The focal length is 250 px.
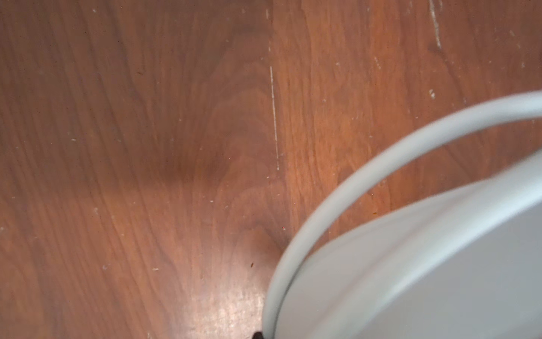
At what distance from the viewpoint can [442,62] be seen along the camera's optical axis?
6.56 inches

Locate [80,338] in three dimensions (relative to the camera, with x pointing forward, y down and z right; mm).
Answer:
(138, 91, -109)

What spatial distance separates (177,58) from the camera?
0.442 ft

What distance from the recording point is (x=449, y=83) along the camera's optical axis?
0.17 meters

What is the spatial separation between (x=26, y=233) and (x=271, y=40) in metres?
0.16

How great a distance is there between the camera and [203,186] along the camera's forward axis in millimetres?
144

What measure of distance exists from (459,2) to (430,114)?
6.2cm

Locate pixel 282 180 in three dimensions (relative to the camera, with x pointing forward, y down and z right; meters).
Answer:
(0.153, 0.007, 0.007)

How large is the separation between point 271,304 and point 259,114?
0.10 meters

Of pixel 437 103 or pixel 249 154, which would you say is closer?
pixel 249 154

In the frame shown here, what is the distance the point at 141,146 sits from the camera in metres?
0.14

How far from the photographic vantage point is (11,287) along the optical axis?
129 millimetres

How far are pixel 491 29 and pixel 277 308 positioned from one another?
0.682ft

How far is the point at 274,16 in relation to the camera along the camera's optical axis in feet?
0.47

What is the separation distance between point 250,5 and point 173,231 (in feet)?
0.39

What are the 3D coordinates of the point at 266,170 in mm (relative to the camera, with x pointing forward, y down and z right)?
(150, 1, -3)

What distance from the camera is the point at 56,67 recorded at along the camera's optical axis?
0.12 metres

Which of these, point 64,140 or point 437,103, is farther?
point 437,103

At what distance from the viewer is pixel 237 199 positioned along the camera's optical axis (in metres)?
0.15

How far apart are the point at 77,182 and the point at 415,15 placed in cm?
20.8

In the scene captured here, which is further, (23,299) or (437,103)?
(437,103)
